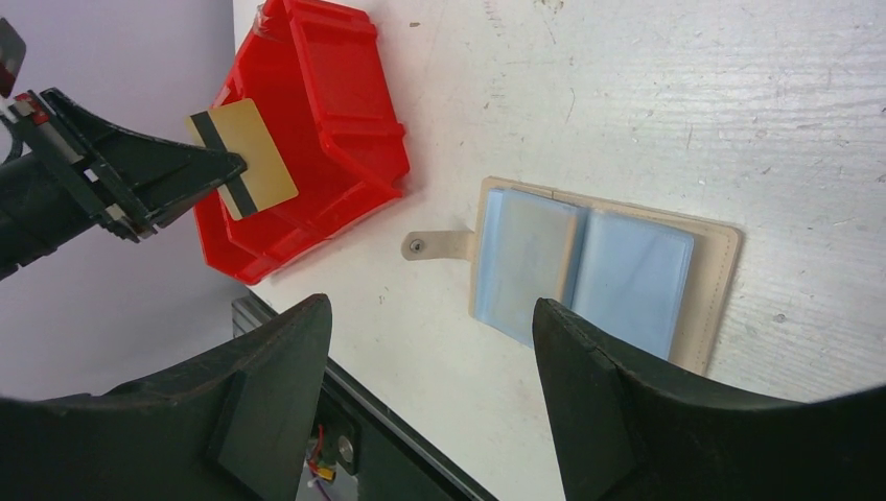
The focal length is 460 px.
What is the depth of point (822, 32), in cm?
17.5
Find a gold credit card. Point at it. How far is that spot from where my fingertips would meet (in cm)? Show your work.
Where the fingertips would meet: at (430, 305), depth ~ 14.9 cm
Gold credit card: at (229, 129), depth ~ 34.8 cm
Ahead = object depth - fingertip depth = 34.8 - 14.9 = 19.9 cm
Right of the fingertips ~ -15.9 cm
Down from the fingertips ~ -11.1 cm
Distance = sqrt(ahead**2 + right**2 + down**2) = sqrt(19.9**2 + (-15.9)**2 + (-11.1)**2) = 27.8 cm
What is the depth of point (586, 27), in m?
0.246
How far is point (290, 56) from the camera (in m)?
0.405
